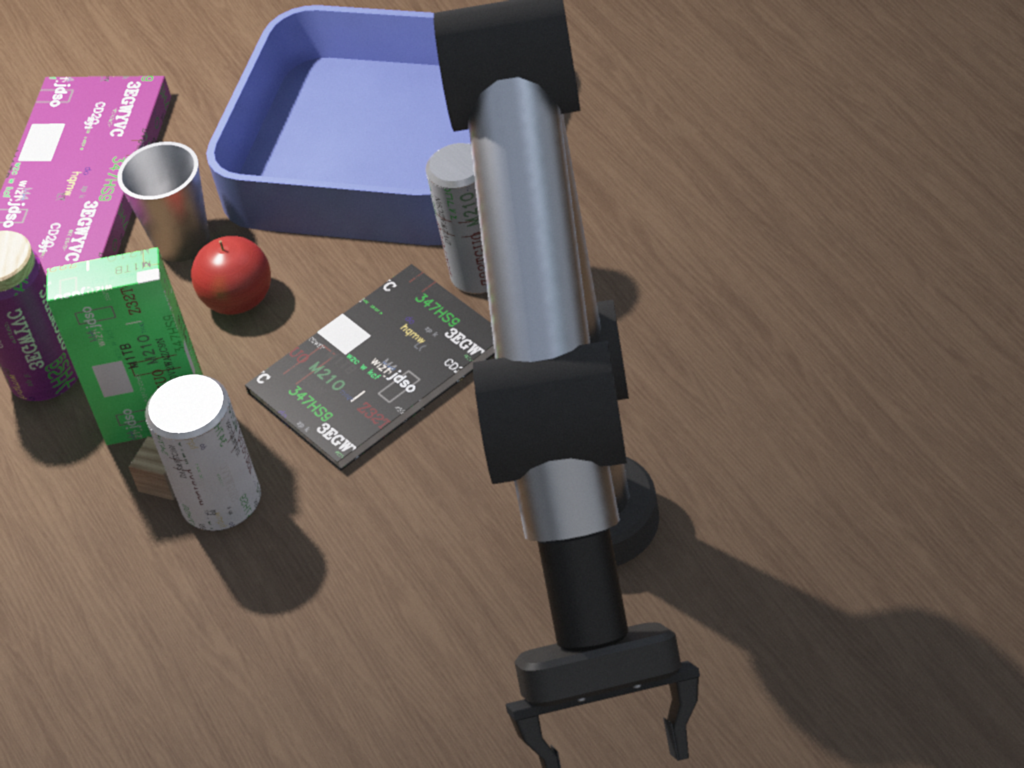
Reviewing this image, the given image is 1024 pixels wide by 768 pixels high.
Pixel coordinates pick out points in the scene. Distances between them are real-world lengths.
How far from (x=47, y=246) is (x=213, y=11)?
35.5 cm

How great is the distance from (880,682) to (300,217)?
2.287ft

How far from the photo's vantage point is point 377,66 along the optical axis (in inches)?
92.25

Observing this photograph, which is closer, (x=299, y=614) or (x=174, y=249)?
(x=299, y=614)

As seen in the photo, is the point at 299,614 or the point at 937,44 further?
the point at 937,44

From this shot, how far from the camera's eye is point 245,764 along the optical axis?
1.845m

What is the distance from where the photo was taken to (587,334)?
1.462 meters

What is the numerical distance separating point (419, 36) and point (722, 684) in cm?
76.3

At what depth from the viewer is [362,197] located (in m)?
2.154

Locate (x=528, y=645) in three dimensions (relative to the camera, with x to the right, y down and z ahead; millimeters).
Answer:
(12, 197, 1879)

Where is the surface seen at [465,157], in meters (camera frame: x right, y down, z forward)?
(-0.038, -0.186, 2.049)

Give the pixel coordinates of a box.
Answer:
(121, 336)

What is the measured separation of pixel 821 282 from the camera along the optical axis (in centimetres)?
208.3

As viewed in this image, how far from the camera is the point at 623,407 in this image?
79.63 inches

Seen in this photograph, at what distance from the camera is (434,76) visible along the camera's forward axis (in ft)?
7.618

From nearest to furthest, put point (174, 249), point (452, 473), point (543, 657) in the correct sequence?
point (543, 657)
point (452, 473)
point (174, 249)

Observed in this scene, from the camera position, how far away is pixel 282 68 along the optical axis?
234.4 centimetres

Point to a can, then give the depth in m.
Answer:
(203, 452), 1.923 m

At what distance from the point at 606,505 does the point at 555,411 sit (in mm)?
68
